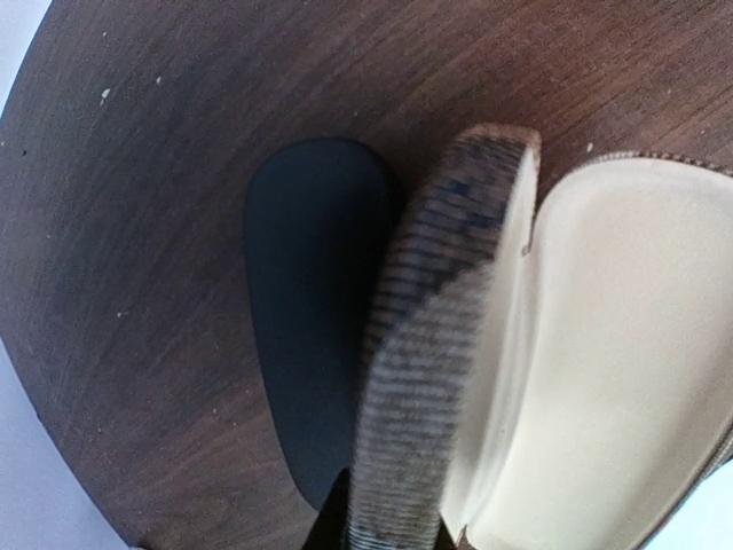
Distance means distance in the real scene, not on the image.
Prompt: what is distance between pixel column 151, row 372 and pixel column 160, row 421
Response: Between pixel column 151, row 372 and pixel column 160, row 421, the distance is 3.6 cm.

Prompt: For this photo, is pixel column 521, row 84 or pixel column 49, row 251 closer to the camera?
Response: Looking at pixel column 521, row 84 and pixel column 49, row 251, what sits nearer the lens is pixel column 521, row 84.

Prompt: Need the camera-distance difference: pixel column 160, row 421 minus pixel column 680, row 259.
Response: Pixel column 160, row 421 is more remote from the camera than pixel column 680, row 259 by 10.6 cm.

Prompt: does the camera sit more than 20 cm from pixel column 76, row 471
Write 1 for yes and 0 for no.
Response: 1

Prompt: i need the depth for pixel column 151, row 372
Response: The scene depth at pixel column 151, row 372 is 20.9 cm.

